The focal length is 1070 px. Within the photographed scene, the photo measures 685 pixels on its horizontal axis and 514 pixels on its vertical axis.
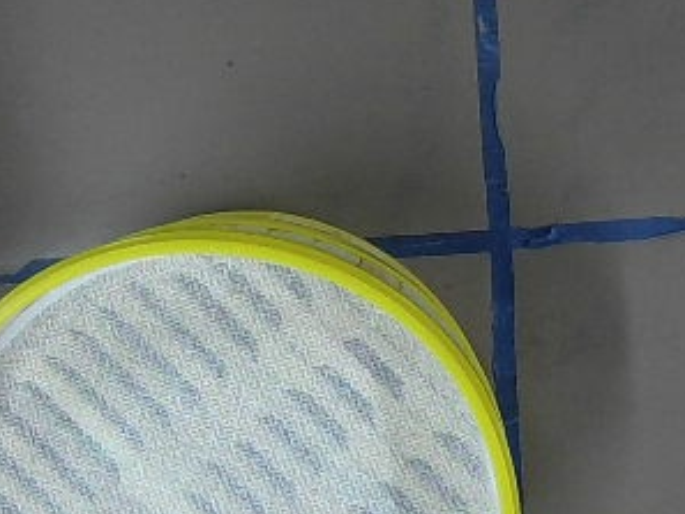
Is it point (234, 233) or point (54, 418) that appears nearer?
point (234, 233)

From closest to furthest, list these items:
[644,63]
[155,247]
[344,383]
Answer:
[155,247]
[344,383]
[644,63]

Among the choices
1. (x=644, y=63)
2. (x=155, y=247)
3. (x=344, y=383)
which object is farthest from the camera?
(x=644, y=63)

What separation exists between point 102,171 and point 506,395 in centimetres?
20.6

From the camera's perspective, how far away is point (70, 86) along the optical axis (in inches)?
19.05

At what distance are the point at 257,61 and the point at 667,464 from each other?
0.260 m

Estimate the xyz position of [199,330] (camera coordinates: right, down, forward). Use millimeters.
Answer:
(-53, 28, 402)

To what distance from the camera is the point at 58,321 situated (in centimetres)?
40.2

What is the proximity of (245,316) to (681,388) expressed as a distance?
0.209m

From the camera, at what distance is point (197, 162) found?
48.3cm

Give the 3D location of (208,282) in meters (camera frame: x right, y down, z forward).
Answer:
(-0.049, 0.010, 0.400)

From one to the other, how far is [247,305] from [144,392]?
0.052m

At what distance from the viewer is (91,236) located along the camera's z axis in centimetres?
48.9

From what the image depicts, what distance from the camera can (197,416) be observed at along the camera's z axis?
40.5 cm

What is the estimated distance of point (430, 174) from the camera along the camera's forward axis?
47.8 cm

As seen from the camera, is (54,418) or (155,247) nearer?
(155,247)

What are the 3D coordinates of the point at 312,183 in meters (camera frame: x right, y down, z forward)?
(-0.013, -0.032, 0.481)

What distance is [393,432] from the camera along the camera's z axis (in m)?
0.401

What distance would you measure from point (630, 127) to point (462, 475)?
177 millimetres

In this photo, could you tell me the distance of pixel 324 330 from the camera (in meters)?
0.399

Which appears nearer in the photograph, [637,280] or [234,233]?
[234,233]

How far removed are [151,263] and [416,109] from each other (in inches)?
5.69

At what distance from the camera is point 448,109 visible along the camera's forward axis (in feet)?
1.558
